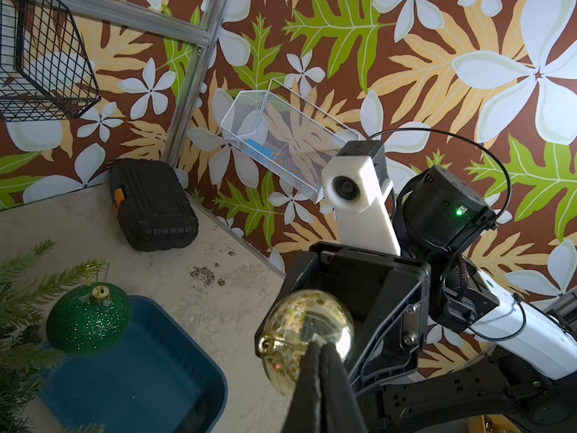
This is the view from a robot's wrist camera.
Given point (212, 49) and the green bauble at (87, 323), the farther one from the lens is point (212, 49).
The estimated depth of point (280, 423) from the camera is 52 cm.
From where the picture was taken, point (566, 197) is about 47 cm away.
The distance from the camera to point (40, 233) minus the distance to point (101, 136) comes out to -9 cm.
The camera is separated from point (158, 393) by 47 cm.
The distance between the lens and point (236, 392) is 52 cm.
